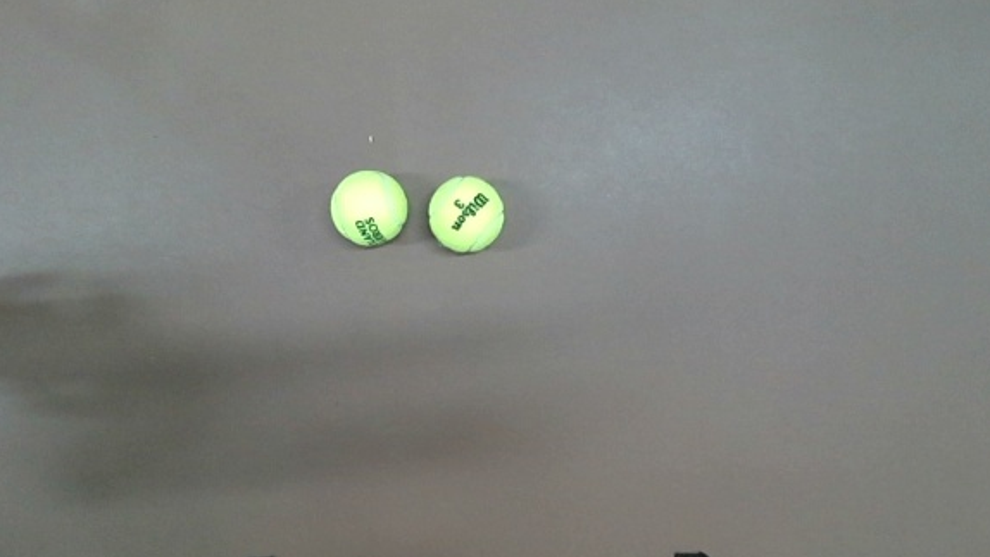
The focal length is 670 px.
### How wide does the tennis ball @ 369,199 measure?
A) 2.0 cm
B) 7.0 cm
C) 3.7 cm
B

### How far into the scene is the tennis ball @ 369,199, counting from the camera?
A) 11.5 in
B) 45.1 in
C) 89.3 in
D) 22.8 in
D

